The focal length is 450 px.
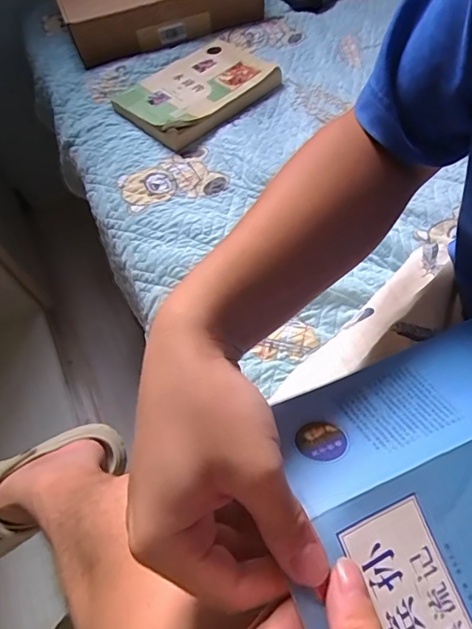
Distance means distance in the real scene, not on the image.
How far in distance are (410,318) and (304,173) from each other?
14.8 cm

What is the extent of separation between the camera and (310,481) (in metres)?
0.240

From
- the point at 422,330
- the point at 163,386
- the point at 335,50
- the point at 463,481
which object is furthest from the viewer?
the point at 335,50

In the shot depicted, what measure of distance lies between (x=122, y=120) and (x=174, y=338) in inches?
25.02

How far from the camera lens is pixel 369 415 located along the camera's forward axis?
0.278m

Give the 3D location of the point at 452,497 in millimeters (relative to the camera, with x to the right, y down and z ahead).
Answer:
(117, 98, 240)

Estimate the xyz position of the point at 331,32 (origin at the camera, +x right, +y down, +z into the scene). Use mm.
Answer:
(181, -536, 811)

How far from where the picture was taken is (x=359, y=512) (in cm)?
22.7

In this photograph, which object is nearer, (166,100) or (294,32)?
(166,100)

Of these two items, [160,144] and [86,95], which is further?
[86,95]

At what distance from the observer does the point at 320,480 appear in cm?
24.0

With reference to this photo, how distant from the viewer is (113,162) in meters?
0.685

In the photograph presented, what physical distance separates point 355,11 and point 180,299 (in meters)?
0.895

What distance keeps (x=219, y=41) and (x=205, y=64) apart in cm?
7.6

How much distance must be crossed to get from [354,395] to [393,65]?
0.707ft

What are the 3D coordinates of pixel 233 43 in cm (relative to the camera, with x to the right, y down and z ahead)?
(-0.4, -49.8, 80.2)

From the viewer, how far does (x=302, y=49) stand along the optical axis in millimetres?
790

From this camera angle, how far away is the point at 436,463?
0.809ft

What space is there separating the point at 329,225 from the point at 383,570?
0.599 feet

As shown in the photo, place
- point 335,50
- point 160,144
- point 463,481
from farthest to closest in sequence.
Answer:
point 335,50 → point 160,144 → point 463,481

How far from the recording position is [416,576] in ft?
0.728

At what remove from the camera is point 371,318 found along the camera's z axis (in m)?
0.395
